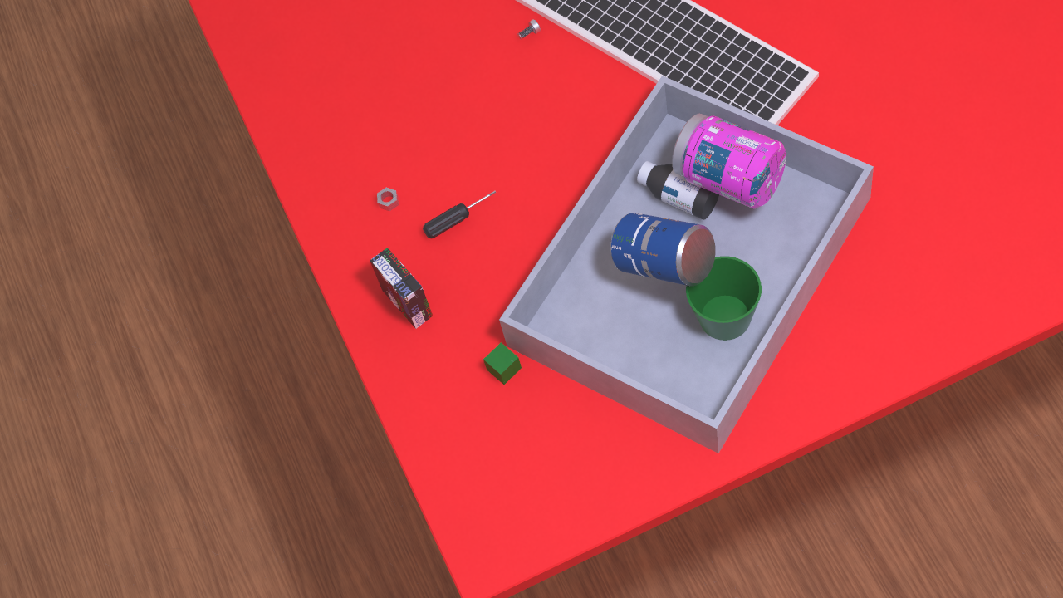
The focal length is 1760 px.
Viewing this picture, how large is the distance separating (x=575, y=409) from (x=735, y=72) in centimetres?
51.9

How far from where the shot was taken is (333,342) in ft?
10.118

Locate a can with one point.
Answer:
(663, 248)

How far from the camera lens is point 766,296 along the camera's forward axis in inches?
86.41

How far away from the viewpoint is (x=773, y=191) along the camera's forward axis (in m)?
2.195

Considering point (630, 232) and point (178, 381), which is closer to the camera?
point (630, 232)

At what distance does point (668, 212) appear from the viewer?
2267 millimetres

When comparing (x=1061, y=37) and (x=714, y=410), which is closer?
(x=714, y=410)

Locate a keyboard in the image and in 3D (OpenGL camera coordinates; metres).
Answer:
(687, 50), at (0.208, 0.333, -2.362)

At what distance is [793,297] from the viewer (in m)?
2.109

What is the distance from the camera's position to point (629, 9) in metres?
2.404

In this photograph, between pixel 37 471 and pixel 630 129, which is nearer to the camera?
pixel 630 129

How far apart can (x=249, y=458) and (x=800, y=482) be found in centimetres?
92.6

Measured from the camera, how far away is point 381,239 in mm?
2303

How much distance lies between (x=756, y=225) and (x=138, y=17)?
5.536 feet

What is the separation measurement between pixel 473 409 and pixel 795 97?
1.945 feet

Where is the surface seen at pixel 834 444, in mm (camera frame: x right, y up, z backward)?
(495, -238, -2885)

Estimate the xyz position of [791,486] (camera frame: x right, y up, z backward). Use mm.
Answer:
(422, -304, -2860)

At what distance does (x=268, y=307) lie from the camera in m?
3.132
